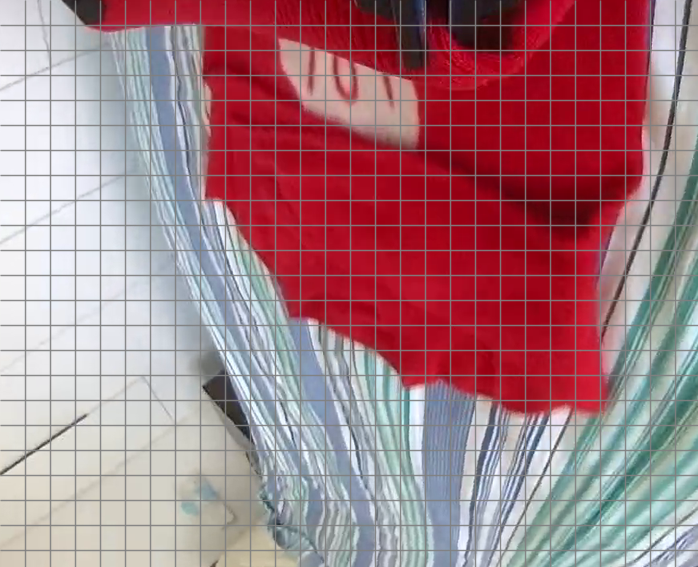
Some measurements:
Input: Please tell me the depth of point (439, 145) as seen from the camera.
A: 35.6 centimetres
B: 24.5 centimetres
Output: B
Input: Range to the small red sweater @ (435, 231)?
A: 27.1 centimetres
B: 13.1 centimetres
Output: A
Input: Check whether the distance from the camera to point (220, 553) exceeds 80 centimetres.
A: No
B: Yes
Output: B
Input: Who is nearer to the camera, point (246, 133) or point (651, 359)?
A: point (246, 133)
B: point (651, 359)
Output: B
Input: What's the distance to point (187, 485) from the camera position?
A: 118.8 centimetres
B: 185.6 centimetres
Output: B
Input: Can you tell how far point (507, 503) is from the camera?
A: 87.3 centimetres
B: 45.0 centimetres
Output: B
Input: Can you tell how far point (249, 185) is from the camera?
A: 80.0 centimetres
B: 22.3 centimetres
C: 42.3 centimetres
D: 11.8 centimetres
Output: C
